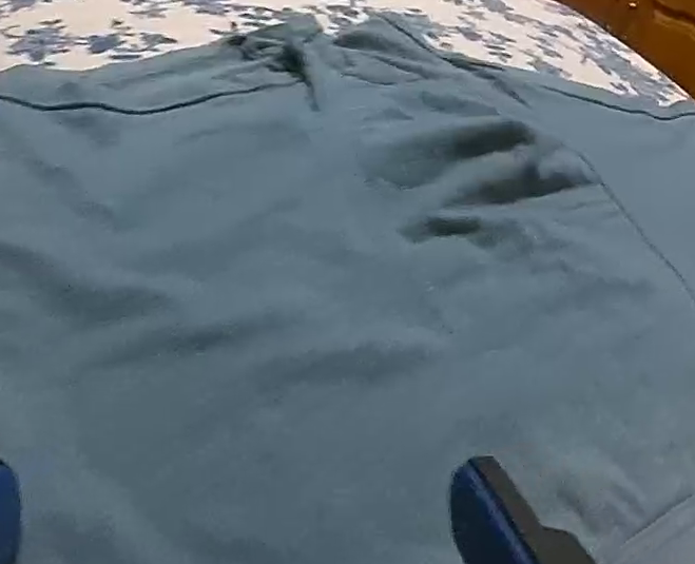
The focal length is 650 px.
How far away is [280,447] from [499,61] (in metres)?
0.291

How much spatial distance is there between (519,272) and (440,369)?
0.057m

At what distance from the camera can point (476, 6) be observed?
429mm

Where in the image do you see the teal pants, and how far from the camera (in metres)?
(270, 268), 0.189 metres

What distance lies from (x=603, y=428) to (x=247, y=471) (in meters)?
0.103

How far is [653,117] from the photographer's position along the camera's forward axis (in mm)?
358

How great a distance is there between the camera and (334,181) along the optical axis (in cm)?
22.6

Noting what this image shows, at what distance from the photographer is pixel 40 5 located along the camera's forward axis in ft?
1.007

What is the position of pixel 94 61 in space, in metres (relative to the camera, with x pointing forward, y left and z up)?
(0.268, 0.112, 0.102)

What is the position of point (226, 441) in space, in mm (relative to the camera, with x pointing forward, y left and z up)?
(145, 27, -37)

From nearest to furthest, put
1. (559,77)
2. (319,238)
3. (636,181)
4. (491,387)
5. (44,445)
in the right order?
1. (44,445)
2. (491,387)
3. (319,238)
4. (636,181)
5. (559,77)

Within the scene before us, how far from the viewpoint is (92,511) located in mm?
121

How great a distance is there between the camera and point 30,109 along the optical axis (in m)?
0.205

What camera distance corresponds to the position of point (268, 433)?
0.150 m

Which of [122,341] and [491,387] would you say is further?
[491,387]

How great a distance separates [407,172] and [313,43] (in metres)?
0.105

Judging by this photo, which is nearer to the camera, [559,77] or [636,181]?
[636,181]

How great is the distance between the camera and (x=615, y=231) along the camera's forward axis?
24.5 cm
